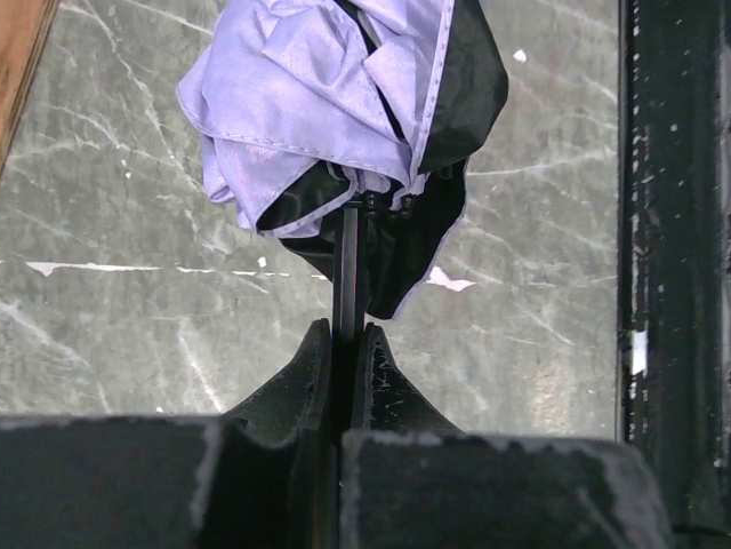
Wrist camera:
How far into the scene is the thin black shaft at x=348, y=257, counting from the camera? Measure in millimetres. 125 millimetres from the camera.
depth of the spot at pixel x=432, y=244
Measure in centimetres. It's about 14.0 centimetres away.
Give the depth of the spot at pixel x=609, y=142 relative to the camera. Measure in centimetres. Looks like 35.7 centimetres.
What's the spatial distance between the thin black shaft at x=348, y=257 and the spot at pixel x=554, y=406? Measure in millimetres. Roughly 274 millimetres in a straight line.
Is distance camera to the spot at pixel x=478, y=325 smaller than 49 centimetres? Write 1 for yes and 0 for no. 1
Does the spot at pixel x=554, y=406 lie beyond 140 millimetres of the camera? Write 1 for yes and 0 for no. 1
